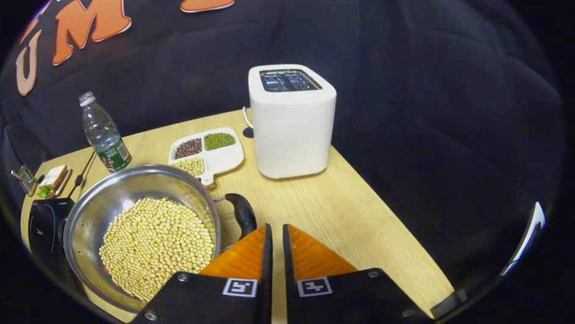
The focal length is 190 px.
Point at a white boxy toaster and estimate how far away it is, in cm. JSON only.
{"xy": [290, 93], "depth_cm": 23.8}
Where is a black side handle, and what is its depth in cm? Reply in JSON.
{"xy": [242, 209], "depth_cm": 18.2}
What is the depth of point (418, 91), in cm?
44.0
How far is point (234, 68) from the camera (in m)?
0.55
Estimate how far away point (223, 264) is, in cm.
8.5
